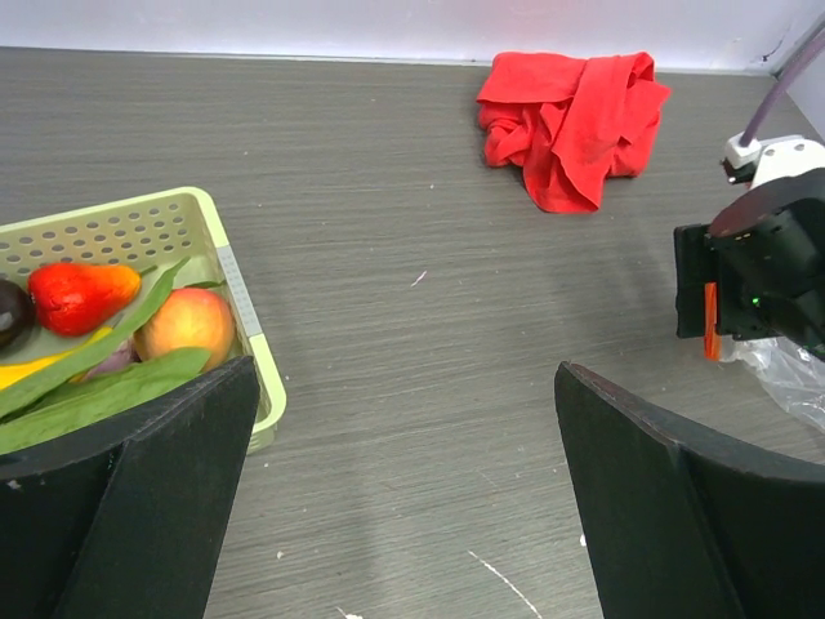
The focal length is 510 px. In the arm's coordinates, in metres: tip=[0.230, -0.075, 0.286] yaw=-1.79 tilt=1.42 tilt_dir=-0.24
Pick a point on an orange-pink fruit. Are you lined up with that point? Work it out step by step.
Orange-pink fruit: at (190, 323)
Going straight down, the gripper lands at: (343, 515)
Gap right in the image: about -0.123 m
Gap up in the image: about 0.113 m
Image right, in the arm's axes = (cos(yaw), sin(yaw)) = (cos(-1.79), sin(-1.79)) = (-0.217, -0.976)
Image up, in the arm's axes = (-sin(yaw), cos(yaw)) = (0.976, -0.217)
Move = gap right * image right + gap up * image up = -0.123 * (-0.217, -0.976) + 0.113 * (0.976, -0.217) = (0.137, 0.096) m
New position = tip + move = (0.230, -0.075) + (0.137, 0.096) = (0.367, 0.021) m
Distance to move = sqrt(0.137^2 + 0.096^2) = 0.167 m
Lined up (within 0.02 m)? 0.167 >= 0.02, so no
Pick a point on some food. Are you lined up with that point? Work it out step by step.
Food: at (81, 295)
Going straight down, the gripper lands at: (343, 515)
Gap right in the image: about -0.211 m
Gap up in the image: about 0.138 m
Image right, in the arm's axes = (cos(yaw), sin(yaw)) = (cos(-1.79), sin(-1.79)) = (-0.217, -0.976)
Image up, in the arm's axes = (-sin(yaw), cos(yaw)) = (0.976, -0.217)
Move = gap right * image right + gap up * image up = -0.211 * (-0.217, -0.976) + 0.138 * (0.976, -0.217) = (0.180, 0.176) m
New position = tip + move = (0.230, -0.075) + (0.180, 0.176) = (0.410, 0.101) m
Distance to move = sqrt(0.180^2 + 0.176^2) = 0.252 m
Lined up (within 0.02 m)? 0.252 >= 0.02, so no
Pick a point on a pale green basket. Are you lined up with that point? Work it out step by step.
Pale green basket: at (222, 254)
Going straight down, the gripper lands at: (343, 515)
Gap right in the image: about -0.109 m
Gap up in the image: about 0.165 m
Image right, in the arm's axes = (cos(yaw), sin(yaw)) = (cos(-1.79), sin(-1.79)) = (-0.217, -0.976)
Image up, in the arm's axes = (-sin(yaw), cos(yaw)) = (0.976, -0.217)
Move = gap right * image right + gap up * image up = -0.109 * (-0.217, -0.976) + 0.165 * (0.976, -0.217) = (0.185, 0.071) m
New position = tip + move = (0.230, -0.075) + (0.185, 0.071) = (0.415, -0.004) m
Distance to move = sqrt(0.185^2 + 0.071^2) = 0.198 m
Lined up (within 0.02 m)? 0.198 >= 0.02, so no
